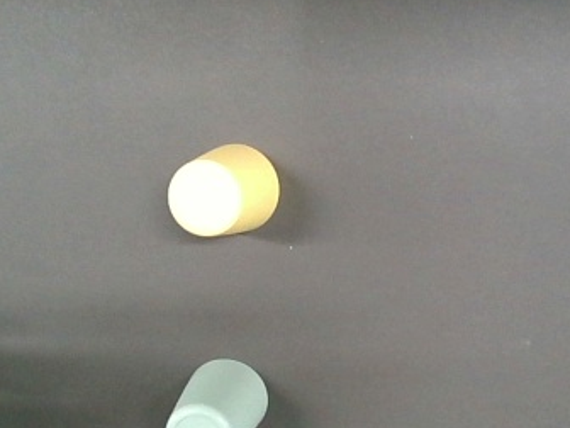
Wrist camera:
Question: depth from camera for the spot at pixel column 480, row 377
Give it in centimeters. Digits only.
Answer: 56.3

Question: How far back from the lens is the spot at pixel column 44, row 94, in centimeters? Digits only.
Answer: 59.6

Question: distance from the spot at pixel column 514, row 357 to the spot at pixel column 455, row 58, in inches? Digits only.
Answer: 10.3

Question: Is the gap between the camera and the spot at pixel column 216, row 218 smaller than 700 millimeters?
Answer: yep

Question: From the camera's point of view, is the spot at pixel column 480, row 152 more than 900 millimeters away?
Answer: nope

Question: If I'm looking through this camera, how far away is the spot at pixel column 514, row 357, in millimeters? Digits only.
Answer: 555

